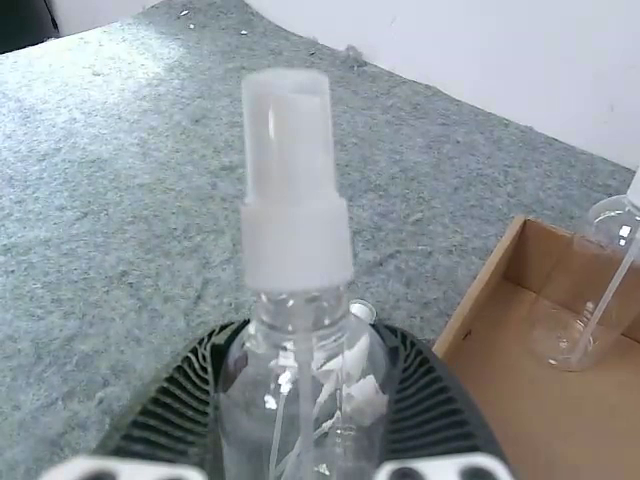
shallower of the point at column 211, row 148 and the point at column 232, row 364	The point at column 232, row 364
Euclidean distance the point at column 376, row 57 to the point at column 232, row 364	57.1 centimetres
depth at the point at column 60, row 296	30.9 centimetres
